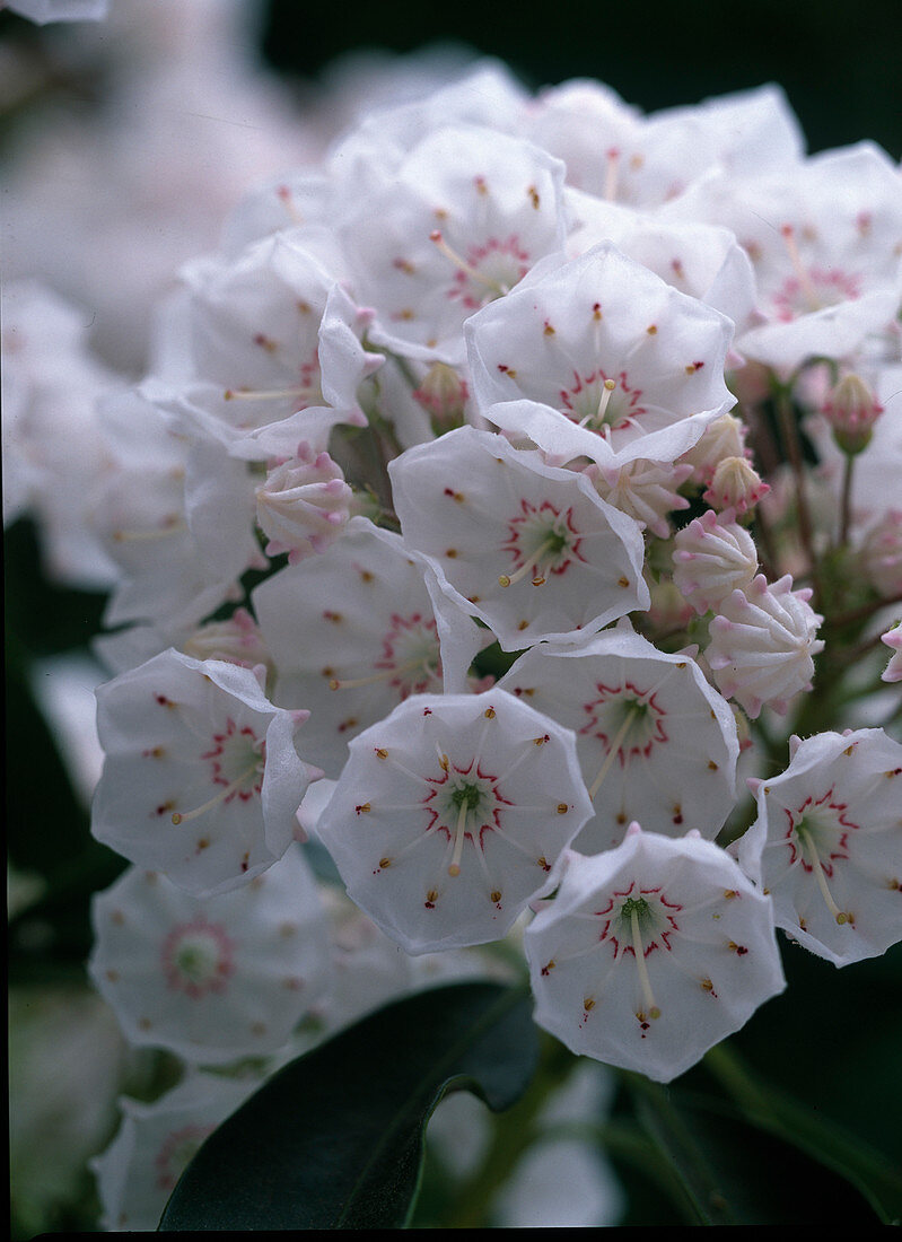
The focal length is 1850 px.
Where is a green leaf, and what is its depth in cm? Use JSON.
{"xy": [358, 1117], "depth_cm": 16.6}
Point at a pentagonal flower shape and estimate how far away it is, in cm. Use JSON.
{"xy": [454, 818], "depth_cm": 15.2}
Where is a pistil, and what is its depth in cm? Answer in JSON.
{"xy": [614, 748], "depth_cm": 15.4}
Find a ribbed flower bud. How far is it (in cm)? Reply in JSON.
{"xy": [714, 559], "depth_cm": 14.9}
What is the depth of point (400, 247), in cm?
17.3
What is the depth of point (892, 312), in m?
0.17
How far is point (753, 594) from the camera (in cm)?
15.1
